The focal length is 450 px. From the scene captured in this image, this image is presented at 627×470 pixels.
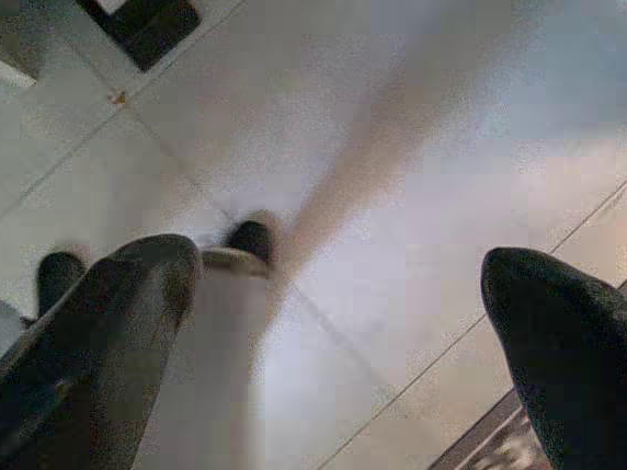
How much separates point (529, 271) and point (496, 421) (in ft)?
2.168

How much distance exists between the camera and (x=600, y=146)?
2.186ft

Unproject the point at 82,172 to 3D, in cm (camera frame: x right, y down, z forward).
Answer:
(-31.6, -8.6, 59.5)

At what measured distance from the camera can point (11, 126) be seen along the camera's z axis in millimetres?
578

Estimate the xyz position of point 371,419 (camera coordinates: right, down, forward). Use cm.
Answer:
(8.3, 26.7, 65.5)

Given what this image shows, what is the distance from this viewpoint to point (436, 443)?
2.172 ft

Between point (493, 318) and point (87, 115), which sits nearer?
point (493, 318)

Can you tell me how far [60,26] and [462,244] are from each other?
2.048ft

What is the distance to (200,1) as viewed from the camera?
584mm

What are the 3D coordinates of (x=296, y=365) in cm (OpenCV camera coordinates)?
(-2.4, 18.4, 63.3)

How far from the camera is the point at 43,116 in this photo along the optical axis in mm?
582

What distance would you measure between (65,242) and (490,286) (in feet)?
2.055

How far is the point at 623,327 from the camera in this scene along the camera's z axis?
0.066 meters

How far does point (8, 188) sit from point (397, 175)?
0.535m

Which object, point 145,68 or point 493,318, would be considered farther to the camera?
point 145,68

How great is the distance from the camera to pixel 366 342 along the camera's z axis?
64.7 cm

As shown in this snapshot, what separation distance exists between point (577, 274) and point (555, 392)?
21 mm

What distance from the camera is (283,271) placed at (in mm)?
628

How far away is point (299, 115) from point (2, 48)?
0.396 metres

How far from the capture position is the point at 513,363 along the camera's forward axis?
3.54 inches
